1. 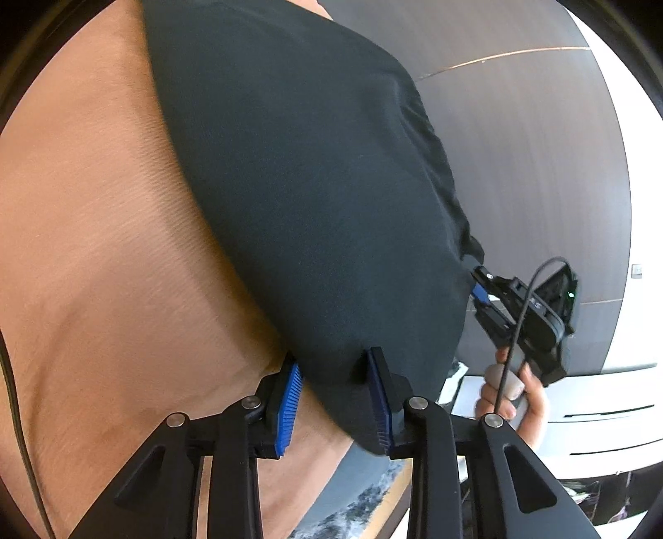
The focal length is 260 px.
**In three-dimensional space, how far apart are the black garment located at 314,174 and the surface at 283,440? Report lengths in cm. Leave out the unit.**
10.8

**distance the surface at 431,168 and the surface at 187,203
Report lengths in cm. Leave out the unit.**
22.9

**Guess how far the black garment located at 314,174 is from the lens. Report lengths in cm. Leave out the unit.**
11.0

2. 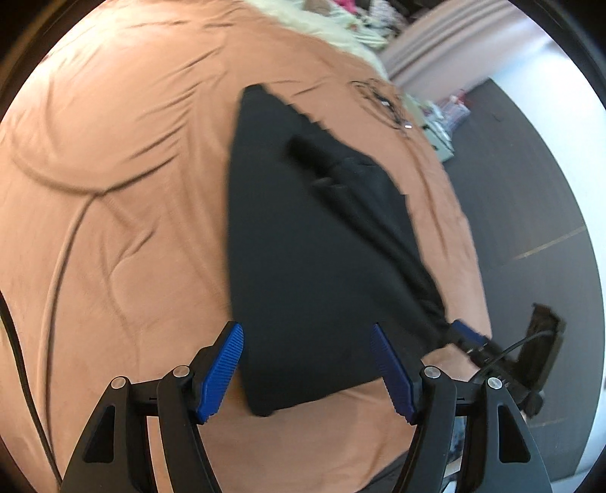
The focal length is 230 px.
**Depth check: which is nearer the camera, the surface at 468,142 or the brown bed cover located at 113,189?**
brown bed cover located at 113,189

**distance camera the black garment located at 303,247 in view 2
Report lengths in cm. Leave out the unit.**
19.2

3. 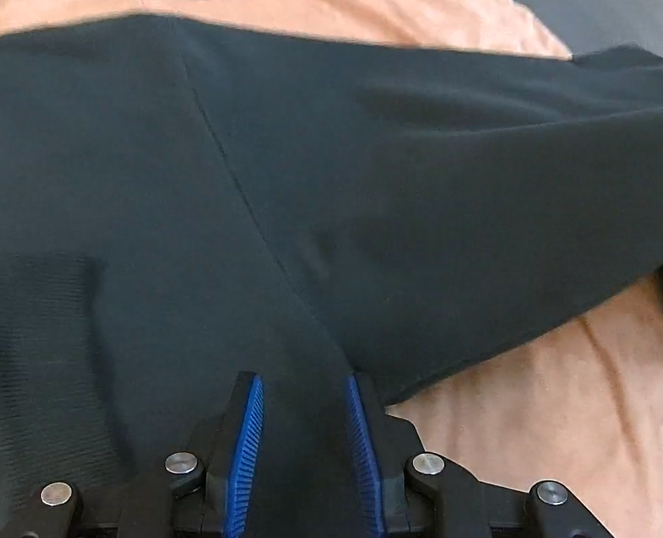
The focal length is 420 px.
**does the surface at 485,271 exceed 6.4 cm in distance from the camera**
yes

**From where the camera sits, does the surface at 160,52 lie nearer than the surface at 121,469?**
no

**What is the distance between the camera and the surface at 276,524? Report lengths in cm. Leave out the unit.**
12.5

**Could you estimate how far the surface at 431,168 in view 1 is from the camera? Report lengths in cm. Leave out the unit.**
22.6

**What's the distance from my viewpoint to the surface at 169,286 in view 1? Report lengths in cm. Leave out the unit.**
8.1

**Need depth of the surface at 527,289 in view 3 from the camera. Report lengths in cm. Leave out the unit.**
15.2

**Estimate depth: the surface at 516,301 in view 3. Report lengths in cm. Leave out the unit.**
15.2

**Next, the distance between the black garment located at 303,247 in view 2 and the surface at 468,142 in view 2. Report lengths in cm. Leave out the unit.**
175.1

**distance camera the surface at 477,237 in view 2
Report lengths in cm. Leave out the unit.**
118.5

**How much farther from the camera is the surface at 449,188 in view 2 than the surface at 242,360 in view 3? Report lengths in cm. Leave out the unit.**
48.8

